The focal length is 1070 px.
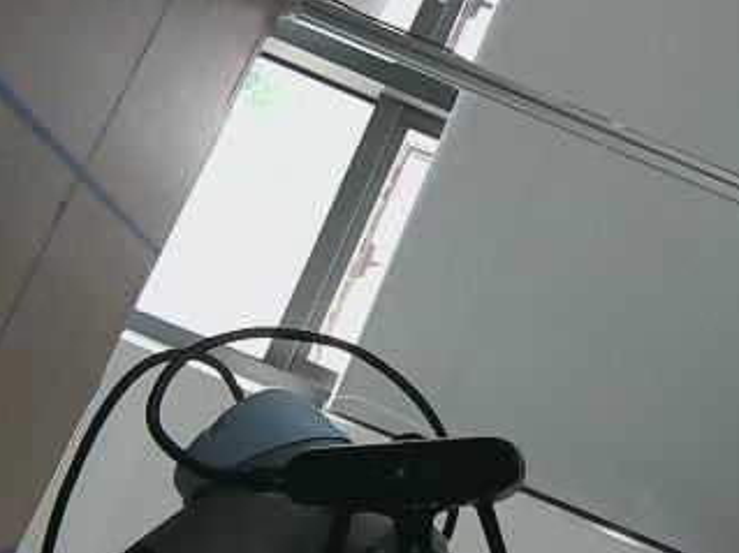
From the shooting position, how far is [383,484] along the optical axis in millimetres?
409

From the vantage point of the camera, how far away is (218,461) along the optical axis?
0.54m

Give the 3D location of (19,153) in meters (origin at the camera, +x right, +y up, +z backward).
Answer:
(-0.274, 0.097, -0.881)

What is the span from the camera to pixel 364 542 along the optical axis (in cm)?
46.0

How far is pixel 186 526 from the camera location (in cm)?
52.1

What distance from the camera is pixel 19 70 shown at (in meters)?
0.82

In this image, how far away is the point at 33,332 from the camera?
1.08 metres

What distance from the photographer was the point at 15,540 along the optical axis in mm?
1313

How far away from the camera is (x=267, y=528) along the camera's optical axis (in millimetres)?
515

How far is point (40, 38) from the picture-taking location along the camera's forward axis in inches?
32.66
